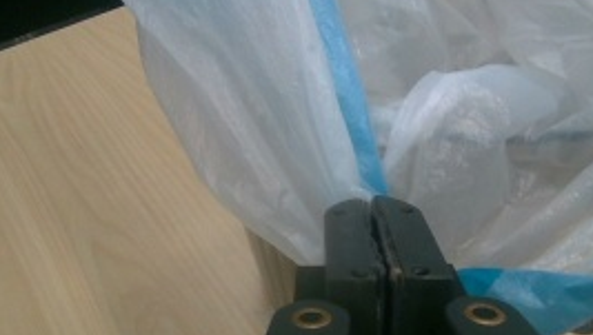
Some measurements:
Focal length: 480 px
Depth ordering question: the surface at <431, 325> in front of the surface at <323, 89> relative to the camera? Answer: yes
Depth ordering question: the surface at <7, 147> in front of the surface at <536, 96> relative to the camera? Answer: no
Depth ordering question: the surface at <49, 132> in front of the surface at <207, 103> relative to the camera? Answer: no
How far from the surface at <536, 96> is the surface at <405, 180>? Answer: 59 millimeters
